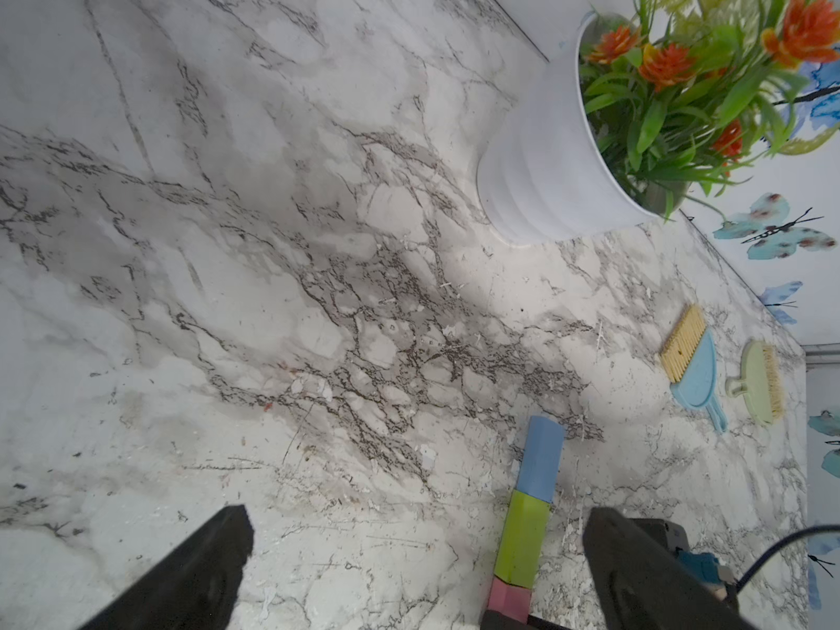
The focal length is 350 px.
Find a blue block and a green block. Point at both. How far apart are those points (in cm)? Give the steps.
Blue block: pixel (545, 438), depth ≈ 29.5 cm
Green block: pixel (517, 563), depth ≈ 26.5 cm
Difference across the image ≈ 8.4 cm
Depth difference = 29.5 - 26.5 = 3.0 cm
Total distance = sqrt(difference across the image^2 + depth difference^2) = sqrt(8.4^2 + 3.0^2) = 8.9 cm
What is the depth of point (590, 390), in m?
0.352
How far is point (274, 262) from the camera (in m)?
0.219
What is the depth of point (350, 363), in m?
0.236
